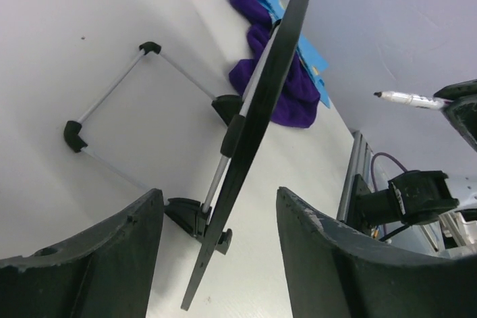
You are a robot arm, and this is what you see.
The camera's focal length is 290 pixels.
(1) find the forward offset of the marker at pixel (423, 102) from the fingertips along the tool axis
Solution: 4.0 in
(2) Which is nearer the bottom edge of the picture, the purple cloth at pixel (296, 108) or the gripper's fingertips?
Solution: The gripper's fingertips
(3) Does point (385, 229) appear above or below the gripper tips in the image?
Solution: Below
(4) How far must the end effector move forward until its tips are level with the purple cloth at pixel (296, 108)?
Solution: 12.1 in
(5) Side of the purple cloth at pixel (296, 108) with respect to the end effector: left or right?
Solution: Right
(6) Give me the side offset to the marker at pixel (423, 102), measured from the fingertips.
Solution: Right: 6.5 in
